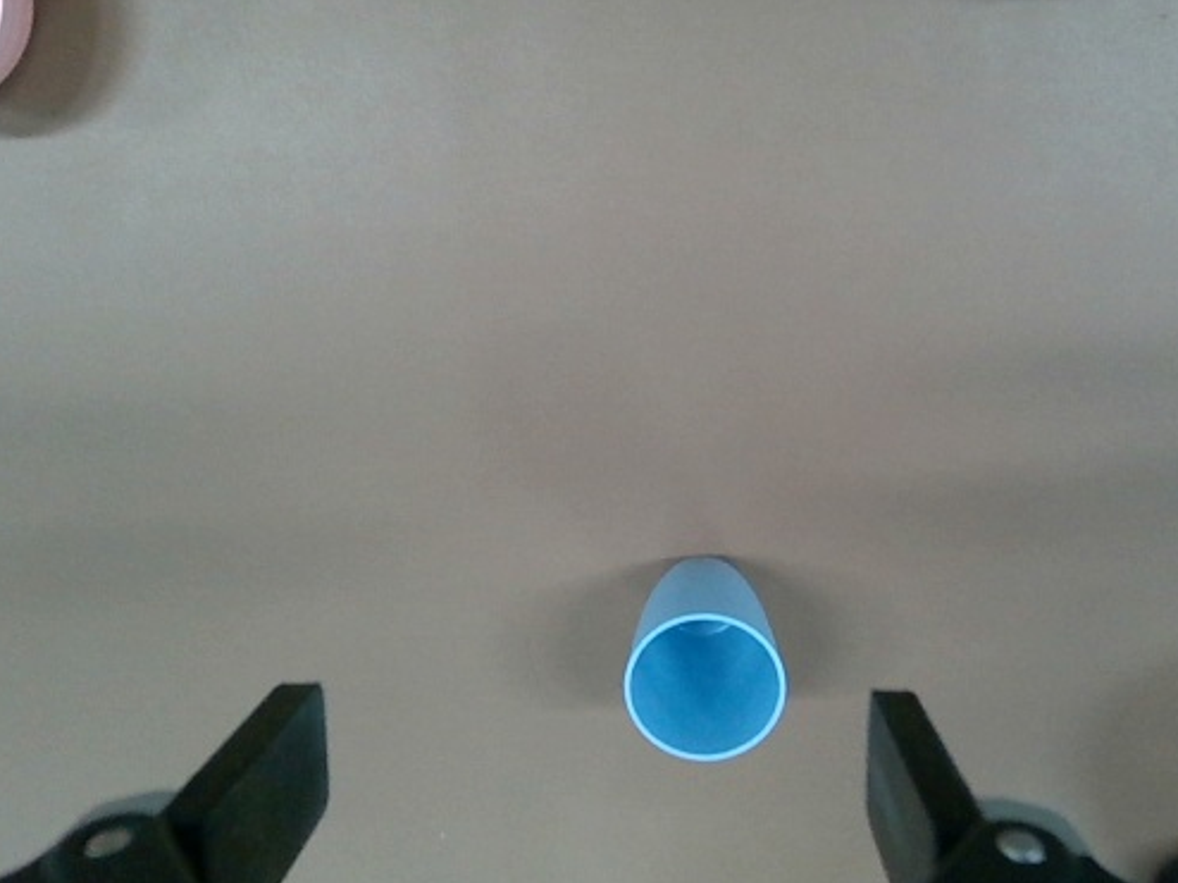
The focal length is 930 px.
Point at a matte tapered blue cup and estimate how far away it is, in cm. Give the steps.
Position in the image: (704, 681)
Edge pixels: (668, 573), (729, 757)
Size in pixels = √((729 − 668)² + (757 − 573)²) = 194 px
Real size ≈ 10.1 cm
Distance = focal length × real size ÷ size in pixels = 930 × 10.1 ÷ 194 = 48.4 cm
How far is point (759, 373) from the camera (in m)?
0.519
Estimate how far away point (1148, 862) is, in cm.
57.2
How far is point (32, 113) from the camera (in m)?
0.501
